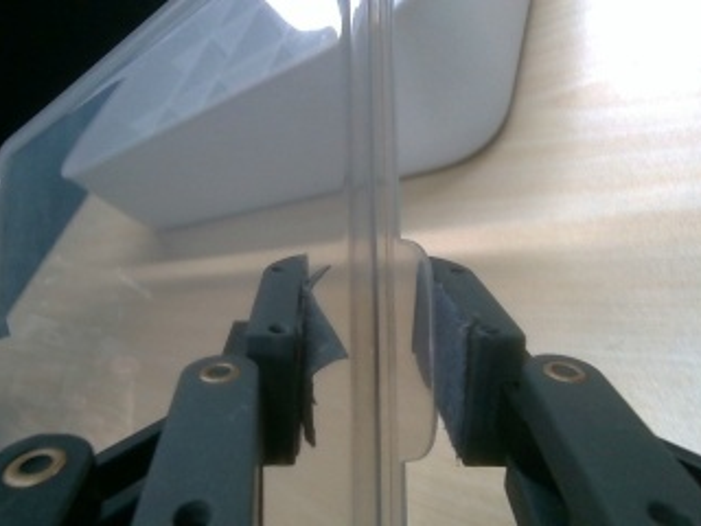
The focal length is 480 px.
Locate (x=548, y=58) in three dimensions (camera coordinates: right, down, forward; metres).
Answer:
(0.091, -0.095, 0.225)

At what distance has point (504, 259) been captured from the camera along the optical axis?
183mm

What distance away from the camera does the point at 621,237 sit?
0.163 m

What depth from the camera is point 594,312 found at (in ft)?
0.507

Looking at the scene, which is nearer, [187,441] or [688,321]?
[187,441]

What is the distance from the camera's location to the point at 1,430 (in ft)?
0.946

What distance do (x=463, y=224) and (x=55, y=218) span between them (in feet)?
0.808

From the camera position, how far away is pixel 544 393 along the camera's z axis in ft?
0.212

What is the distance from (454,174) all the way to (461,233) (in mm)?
34

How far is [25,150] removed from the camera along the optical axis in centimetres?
28.5

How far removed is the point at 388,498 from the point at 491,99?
16.6cm

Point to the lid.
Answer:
(185, 272)

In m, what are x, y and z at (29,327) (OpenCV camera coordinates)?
(-0.203, 0.041, 0.287)

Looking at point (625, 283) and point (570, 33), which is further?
point (570, 33)

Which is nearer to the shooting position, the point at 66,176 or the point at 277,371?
the point at 277,371

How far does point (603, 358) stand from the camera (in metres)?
0.147

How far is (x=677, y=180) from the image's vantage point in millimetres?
162
